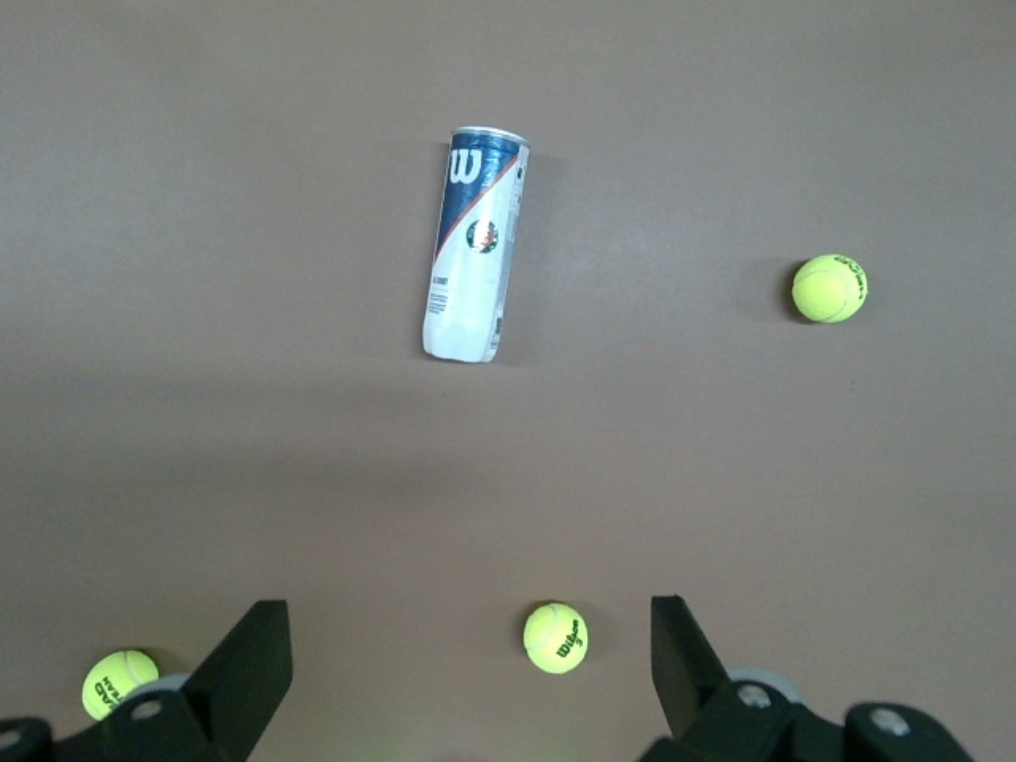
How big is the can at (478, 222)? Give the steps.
Real span ≈ 20.8 cm
Opposite edges: (458, 359), (492, 128)
Span in the image = √((492 - 458)² + (359 - 128)²) = 233 px
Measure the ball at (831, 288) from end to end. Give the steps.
Real span ≈ 6.8 cm
Opposite edges: (792, 288), (867, 288)
Span in the image = 867 - 792 = 75 px
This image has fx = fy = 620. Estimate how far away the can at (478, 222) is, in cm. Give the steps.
Distance = focal length · real span / span in the image = 620 · 20.8 / 233 = 55.3 cm
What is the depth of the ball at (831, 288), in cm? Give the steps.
Distance = focal length · real span / span in the image = 620 · 6.8 / 75 = 56.2 cm
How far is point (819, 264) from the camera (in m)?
0.588
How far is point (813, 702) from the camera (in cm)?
70.0
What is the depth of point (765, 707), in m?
0.100
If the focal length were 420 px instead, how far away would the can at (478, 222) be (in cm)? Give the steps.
Distance = focal length · real span / span in the image = 420 · 20.8 / 233 = 37.5 cm
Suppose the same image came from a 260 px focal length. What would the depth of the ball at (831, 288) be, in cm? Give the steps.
Distance = focal length · real span / span in the image = 260 · 6.8 / 75 = 23.6 cm
